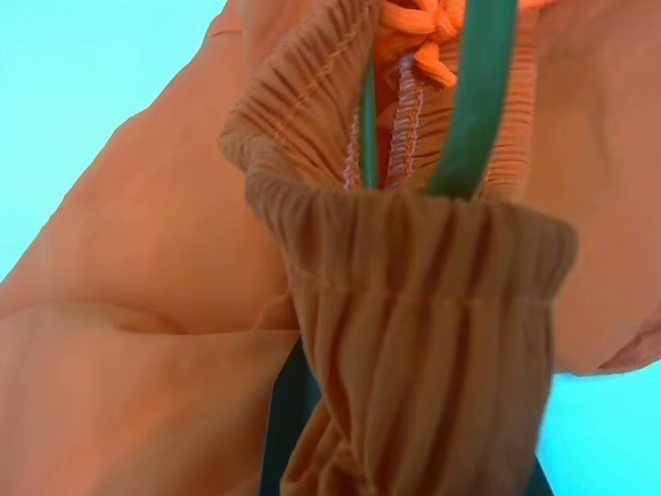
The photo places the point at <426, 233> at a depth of 6.0 centimeters.
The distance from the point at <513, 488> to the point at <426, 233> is 3.5 centimeters.
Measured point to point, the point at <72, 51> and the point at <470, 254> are 23.1 centimeters apart.
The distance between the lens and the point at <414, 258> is 6.1 centimeters.
